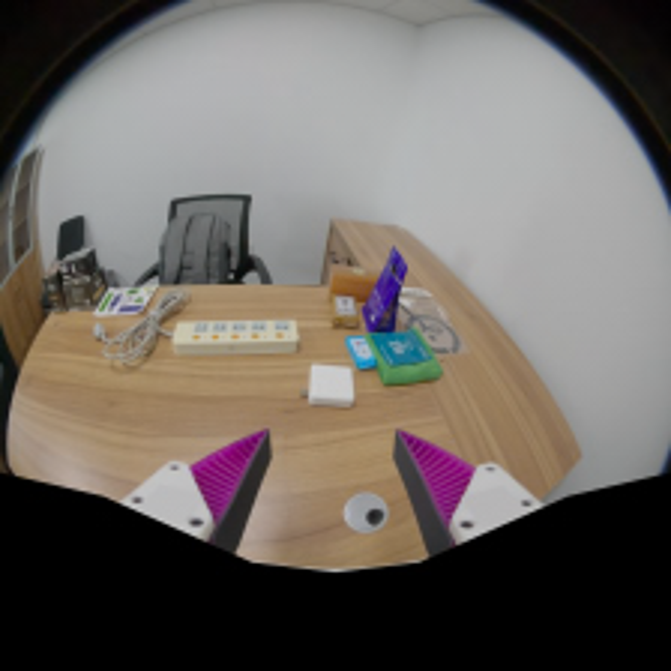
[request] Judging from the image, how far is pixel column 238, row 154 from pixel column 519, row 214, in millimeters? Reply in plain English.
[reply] The straight-line distance between pixel column 238, row 154 and pixel column 519, row 214 is 1525 mm.
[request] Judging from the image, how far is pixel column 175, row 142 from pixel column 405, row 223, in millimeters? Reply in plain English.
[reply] The straight-line distance between pixel column 175, row 142 and pixel column 405, row 223 is 1561 mm.
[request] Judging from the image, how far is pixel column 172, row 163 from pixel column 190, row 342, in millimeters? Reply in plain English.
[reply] The straight-line distance between pixel column 172, row 163 and pixel column 190, row 342 is 1468 mm.
